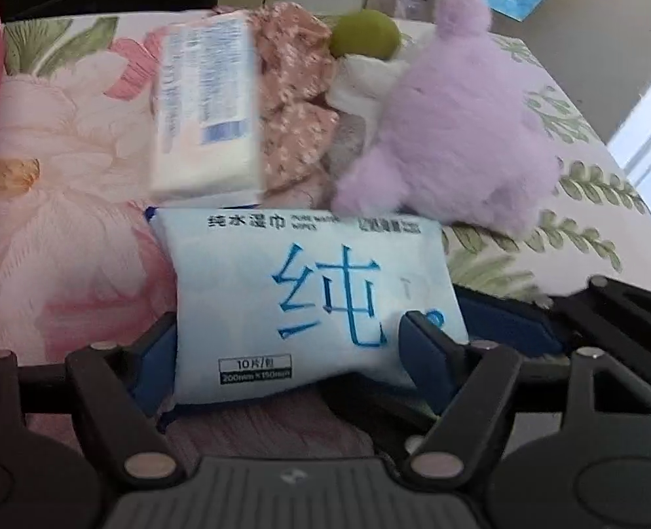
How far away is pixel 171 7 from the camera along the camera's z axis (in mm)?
635

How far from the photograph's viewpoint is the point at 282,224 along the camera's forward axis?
0.534 feet

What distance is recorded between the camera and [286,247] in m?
0.159

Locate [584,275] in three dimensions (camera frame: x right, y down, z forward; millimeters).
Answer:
(137, 9, 234)

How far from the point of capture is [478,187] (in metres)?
0.189

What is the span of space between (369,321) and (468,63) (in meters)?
0.103

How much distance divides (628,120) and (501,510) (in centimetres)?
68.9

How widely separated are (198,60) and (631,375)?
0.190m

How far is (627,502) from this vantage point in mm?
51

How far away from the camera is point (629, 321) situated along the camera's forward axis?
15.3 centimetres

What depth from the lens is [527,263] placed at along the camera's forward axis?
227 millimetres

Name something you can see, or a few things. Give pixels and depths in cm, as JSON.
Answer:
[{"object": "green ball", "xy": [363, 35], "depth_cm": 22.6}, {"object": "purple plush toy", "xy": [449, 134], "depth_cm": 17.3}, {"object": "white tissue pack", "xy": [206, 106], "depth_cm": 17.8}]

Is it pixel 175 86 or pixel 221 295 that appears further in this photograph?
pixel 175 86

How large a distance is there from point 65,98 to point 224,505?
0.226m

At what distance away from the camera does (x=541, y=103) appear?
1.034 feet

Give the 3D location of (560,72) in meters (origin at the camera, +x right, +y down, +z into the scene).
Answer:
(0.372, -0.285, 0.656)

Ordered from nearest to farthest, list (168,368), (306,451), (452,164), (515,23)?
(168,368)
(306,451)
(452,164)
(515,23)
